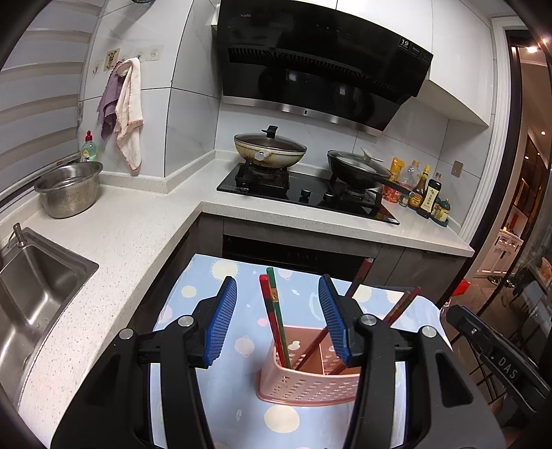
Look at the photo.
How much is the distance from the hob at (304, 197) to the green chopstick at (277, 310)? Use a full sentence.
The distance of the hob at (304, 197) from the green chopstick at (277, 310) is about 68.3 cm.

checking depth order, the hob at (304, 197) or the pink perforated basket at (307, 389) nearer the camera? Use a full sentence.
Depth-wise, of the hob at (304, 197) and the pink perforated basket at (307, 389), the nearer is the pink perforated basket.

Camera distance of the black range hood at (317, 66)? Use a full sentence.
From the viewpoint of this photo, the black range hood at (317, 66) is 71.0 cm away.

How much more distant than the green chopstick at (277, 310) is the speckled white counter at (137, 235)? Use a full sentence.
In this image, the speckled white counter at (137, 235) is behind the green chopstick at (277, 310) by roughly 25.0 cm.

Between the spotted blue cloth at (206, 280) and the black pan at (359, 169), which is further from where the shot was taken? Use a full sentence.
Looking at the black pan at (359, 169) and the spotted blue cloth at (206, 280), the one further back is the black pan.

